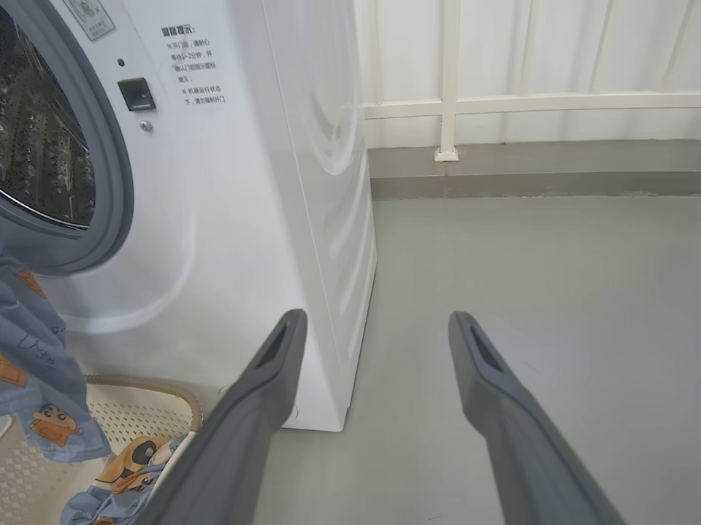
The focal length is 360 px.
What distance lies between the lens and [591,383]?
0.51 m

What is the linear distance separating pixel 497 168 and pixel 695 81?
1.870ft

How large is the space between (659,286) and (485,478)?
51.5 centimetres

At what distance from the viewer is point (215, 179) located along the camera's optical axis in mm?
280

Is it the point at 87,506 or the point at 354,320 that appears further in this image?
the point at 354,320

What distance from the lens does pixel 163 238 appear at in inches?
13.72

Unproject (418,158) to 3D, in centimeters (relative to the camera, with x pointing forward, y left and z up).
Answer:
(108.7, -21.1, 31.7)

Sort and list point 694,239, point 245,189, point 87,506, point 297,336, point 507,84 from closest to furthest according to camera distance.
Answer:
point 297,336
point 245,189
point 87,506
point 694,239
point 507,84

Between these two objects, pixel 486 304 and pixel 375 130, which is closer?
pixel 486 304

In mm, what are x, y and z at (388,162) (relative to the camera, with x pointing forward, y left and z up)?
(1090, -117, 303)

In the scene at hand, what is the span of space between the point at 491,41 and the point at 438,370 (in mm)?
847

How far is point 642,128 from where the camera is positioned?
1026 mm

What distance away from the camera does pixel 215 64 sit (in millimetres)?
229

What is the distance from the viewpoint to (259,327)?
0.38 meters

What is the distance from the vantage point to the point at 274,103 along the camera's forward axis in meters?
0.27

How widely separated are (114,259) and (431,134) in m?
0.95

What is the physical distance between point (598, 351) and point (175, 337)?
0.61 meters

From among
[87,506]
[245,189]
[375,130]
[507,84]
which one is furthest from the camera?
[375,130]

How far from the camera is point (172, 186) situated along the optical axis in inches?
12.27

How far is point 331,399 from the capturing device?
17.50 inches

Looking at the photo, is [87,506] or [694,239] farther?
[694,239]

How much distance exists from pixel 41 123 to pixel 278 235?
1.554ft

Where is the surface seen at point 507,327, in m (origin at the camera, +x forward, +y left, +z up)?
(0.614, -0.277, -0.114)
